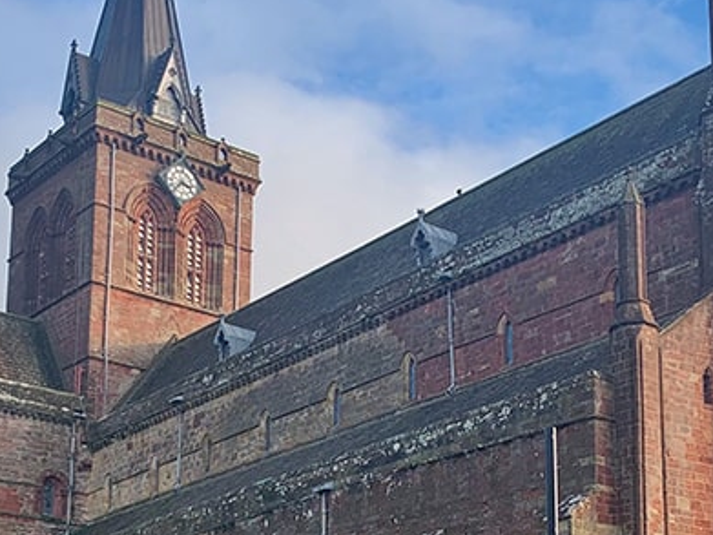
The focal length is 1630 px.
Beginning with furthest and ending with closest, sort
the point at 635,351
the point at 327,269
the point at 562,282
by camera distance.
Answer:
the point at 327,269 > the point at 562,282 > the point at 635,351

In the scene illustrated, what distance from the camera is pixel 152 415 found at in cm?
5074

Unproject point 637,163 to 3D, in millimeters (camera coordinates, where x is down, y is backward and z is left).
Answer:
(-2223, -34769, -6009)

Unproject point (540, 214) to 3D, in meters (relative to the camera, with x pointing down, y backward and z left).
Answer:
(-1.19, -36.63, -4.15)

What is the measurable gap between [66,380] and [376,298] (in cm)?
1915

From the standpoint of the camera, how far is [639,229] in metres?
30.9

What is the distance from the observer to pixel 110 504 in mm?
52836

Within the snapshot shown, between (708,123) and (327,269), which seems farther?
(327,269)

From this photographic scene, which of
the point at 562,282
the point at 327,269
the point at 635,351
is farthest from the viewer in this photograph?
the point at 327,269

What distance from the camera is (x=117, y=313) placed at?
58.2 metres

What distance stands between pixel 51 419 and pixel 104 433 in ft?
7.45

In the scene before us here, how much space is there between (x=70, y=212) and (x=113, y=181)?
8.01ft

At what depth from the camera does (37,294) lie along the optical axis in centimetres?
6143

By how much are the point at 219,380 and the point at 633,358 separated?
20.2 m

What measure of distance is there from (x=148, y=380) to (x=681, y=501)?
29911 mm

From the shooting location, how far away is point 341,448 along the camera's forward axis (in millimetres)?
38325

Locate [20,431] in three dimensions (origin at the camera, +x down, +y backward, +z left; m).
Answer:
(5.38, -53.71, 10.94)

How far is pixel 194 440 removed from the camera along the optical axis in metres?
48.2

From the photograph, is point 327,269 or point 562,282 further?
point 327,269

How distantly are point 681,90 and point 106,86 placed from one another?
31.0 meters

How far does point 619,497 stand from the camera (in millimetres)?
29096

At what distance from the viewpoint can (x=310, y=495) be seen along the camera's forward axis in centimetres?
3540

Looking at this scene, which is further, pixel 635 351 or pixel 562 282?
pixel 562 282
